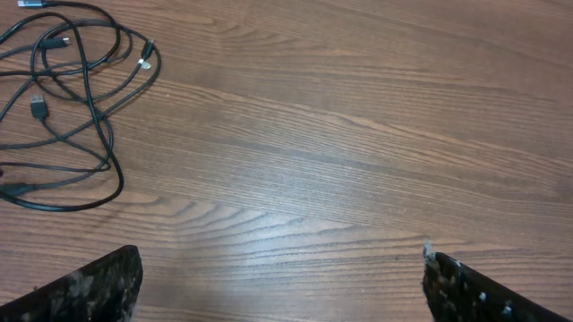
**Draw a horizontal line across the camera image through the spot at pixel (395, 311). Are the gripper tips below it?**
No.

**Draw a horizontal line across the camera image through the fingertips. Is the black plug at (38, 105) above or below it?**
The black plug at (38, 105) appears above the fingertips in the camera image.

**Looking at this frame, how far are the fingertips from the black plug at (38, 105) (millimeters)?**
Something like 404mm.

